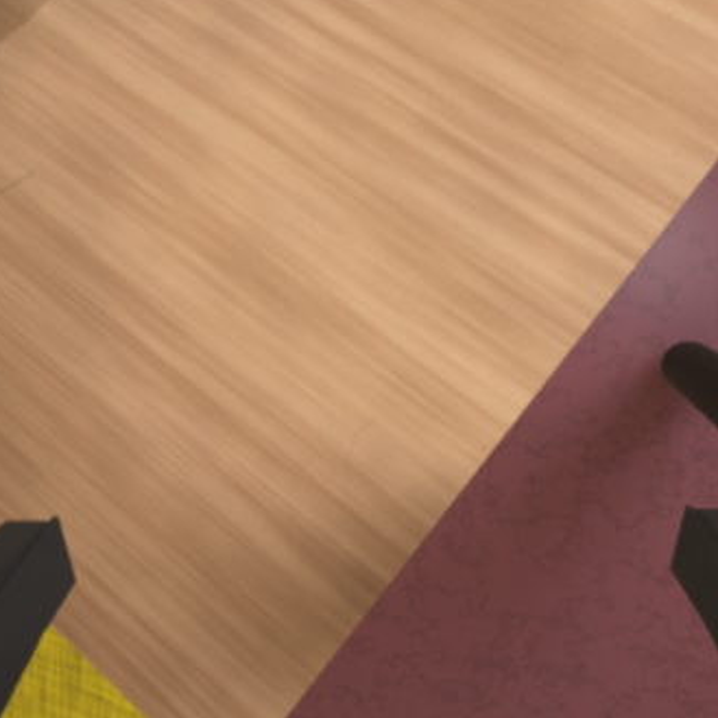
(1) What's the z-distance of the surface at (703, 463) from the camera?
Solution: 951 mm
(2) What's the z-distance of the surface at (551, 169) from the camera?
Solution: 104 mm
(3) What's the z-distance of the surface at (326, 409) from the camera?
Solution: 131 mm
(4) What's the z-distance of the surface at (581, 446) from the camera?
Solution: 1015 mm
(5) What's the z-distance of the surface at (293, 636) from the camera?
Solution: 146 mm
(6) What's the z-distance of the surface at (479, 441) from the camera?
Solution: 120 mm
